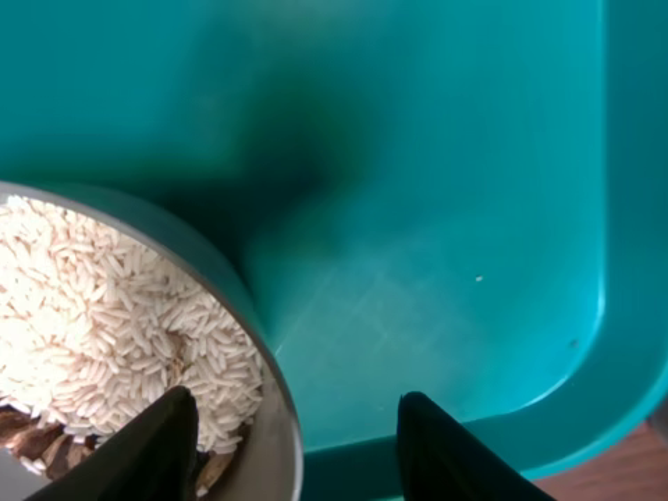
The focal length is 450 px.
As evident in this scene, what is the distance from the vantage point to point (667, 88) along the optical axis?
0.110m

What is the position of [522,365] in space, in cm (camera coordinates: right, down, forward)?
(5.9, 3.6, 14.6)

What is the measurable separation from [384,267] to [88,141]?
0.283 ft

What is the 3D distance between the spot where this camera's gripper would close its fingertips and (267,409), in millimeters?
27

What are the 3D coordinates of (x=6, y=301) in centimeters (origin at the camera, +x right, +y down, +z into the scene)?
(-8.2, 1.3, 10.7)

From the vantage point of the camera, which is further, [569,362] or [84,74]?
[569,362]

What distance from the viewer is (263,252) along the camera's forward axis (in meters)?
0.126

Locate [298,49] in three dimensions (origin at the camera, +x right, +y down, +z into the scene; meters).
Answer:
(-0.009, -0.048, 0.108)

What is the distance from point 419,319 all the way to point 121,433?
0.298 feet

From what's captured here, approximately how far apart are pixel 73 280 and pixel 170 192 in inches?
1.29

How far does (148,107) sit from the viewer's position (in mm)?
110

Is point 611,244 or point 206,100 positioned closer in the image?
point 206,100

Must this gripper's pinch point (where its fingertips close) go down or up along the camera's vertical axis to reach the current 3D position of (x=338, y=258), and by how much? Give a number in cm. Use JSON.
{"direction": "up", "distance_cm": 3.2}

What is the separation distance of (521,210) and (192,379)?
0.100 meters

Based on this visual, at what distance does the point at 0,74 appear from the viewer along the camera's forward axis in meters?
0.104

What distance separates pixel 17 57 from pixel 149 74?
0.032m

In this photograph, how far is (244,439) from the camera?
4.89 inches

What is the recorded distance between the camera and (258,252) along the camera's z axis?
0.126m

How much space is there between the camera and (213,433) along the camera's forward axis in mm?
122

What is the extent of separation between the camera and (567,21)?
0.112 metres

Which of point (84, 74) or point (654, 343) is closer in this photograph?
point (84, 74)

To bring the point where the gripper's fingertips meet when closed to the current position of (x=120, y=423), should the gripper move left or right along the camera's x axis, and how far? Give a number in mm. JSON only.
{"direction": "left", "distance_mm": 47}

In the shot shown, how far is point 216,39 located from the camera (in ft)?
0.347

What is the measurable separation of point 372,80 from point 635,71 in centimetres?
6.3

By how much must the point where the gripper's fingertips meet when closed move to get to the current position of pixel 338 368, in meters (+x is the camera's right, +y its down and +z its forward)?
(0.010, 0.002, 0.046)
